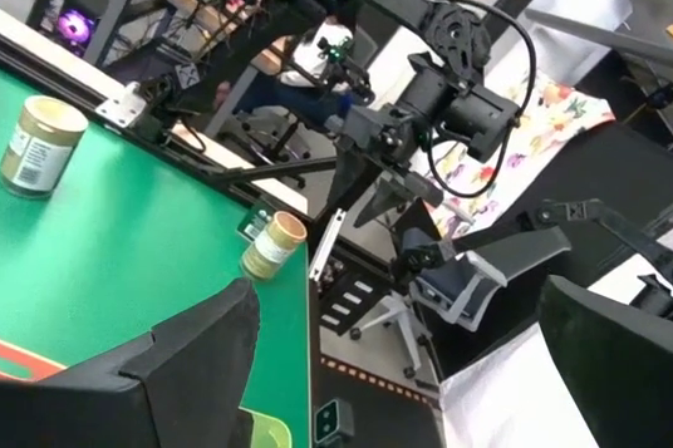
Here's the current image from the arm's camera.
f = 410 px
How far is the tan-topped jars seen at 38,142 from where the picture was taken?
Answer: about 0.448 m
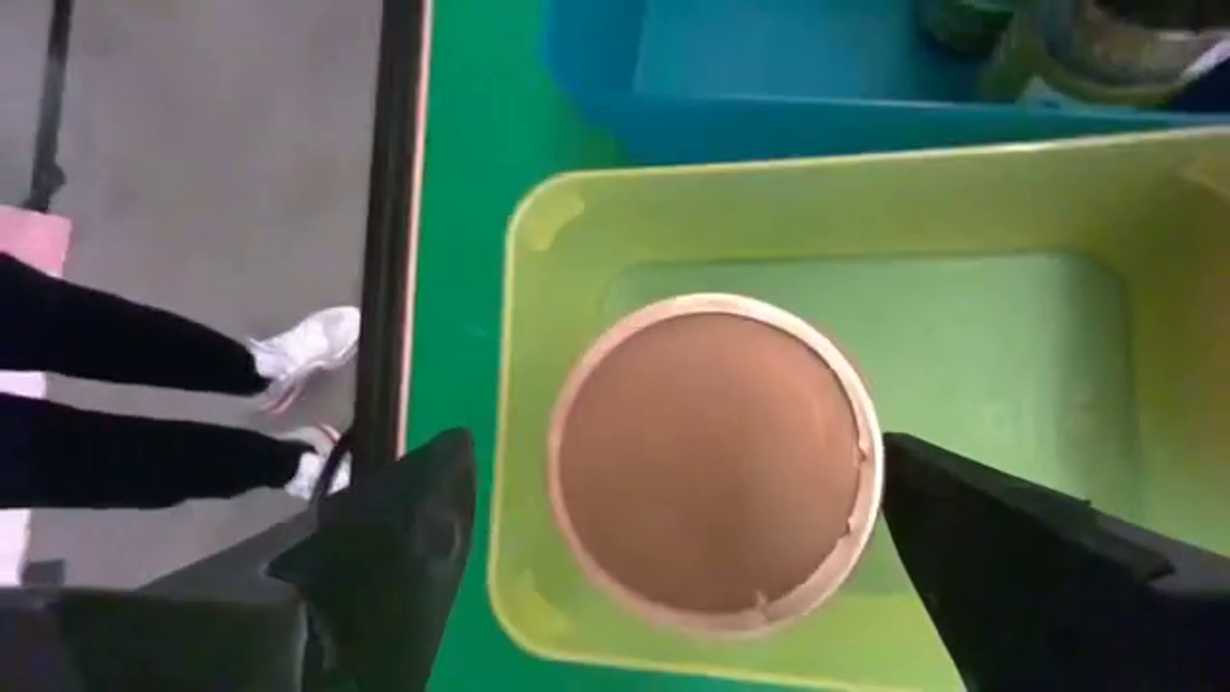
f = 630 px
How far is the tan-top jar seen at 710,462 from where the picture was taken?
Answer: about 0.094 m
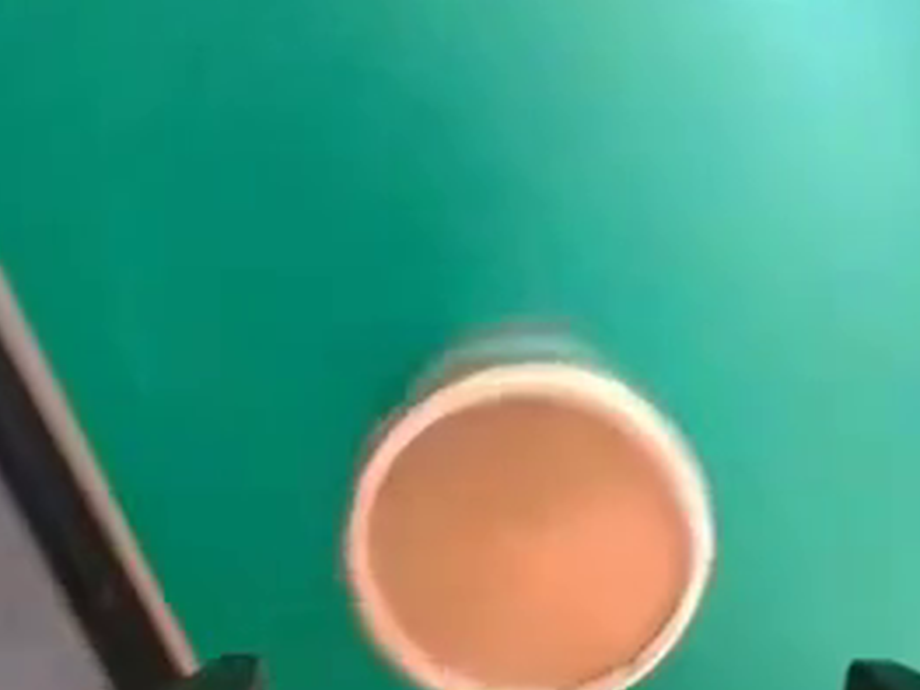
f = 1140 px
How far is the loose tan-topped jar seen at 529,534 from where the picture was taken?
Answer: about 0.186 m
